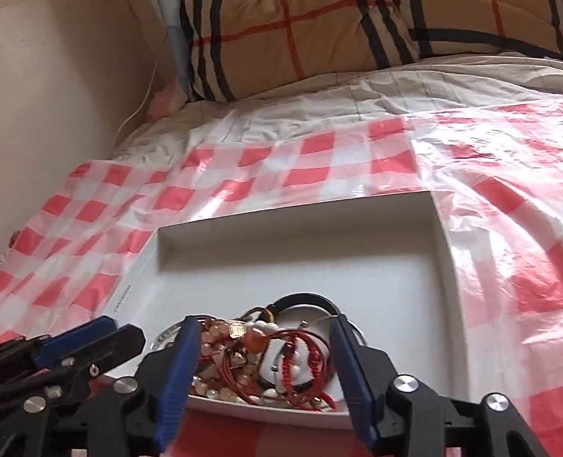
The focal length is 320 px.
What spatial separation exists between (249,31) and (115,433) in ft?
2.964

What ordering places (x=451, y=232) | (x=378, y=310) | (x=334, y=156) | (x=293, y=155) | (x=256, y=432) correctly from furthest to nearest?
(x=293, y=155) → (x=334, y=156) → (x=451, y=232) → (x=378, y=310) → (x=256, y=432)

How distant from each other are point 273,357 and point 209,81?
33.53 inches

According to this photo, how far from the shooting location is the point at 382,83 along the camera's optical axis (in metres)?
0.621

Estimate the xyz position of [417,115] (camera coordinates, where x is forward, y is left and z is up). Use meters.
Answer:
(0.461, -0.220, 0.184)

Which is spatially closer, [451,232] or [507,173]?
[451,232]

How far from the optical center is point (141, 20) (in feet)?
3.210

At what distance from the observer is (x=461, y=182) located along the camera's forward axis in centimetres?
29.9

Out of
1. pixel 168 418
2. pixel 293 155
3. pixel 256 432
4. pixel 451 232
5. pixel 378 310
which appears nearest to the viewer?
pixel 168 418

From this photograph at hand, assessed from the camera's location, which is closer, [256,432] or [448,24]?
[256,432]

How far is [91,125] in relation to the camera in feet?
2.757

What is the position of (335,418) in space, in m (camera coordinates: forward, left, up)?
(0.143, -0.029, -0.098)

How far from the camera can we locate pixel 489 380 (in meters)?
0.145

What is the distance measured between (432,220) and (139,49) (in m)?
1.234

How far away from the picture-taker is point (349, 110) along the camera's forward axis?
1.947 feet

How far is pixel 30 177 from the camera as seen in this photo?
65.0cm

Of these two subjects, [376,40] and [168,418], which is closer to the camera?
[168,418]

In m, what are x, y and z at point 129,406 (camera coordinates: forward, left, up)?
(0.066, 0.039, -0.046)

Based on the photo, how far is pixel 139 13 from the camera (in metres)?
0.961

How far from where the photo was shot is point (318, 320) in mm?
229

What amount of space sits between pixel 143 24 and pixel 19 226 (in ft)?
2.944

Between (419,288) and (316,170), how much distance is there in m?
0.258

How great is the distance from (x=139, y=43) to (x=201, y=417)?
51.12 inches
